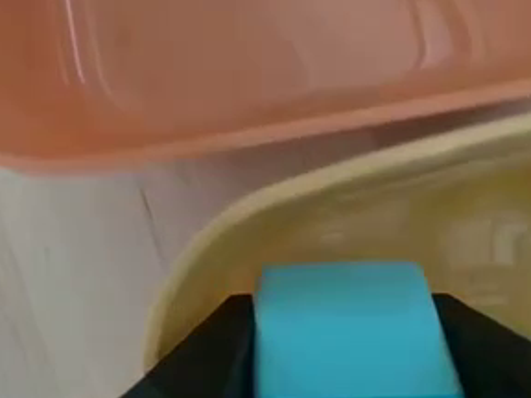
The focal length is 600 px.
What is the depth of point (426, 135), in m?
0.146
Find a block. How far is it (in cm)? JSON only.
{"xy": [358, 397], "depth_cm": 7.9}
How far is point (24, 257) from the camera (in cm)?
15.0
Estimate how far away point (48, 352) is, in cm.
15.0
